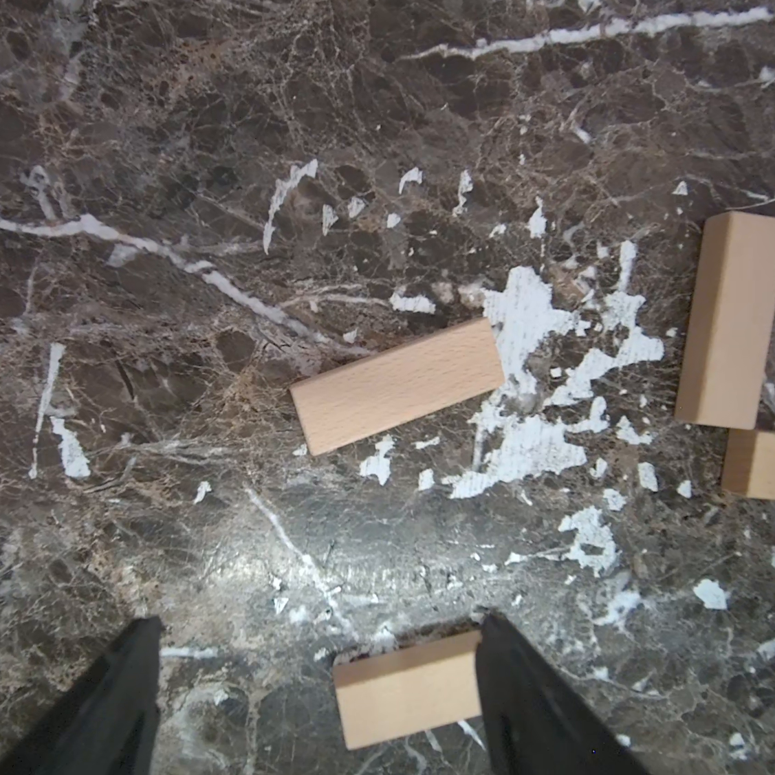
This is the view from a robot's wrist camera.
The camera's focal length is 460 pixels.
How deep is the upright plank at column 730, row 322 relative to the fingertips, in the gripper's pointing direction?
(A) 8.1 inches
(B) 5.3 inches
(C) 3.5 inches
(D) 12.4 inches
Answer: B
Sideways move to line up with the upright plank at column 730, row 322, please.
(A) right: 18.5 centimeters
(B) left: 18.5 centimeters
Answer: A
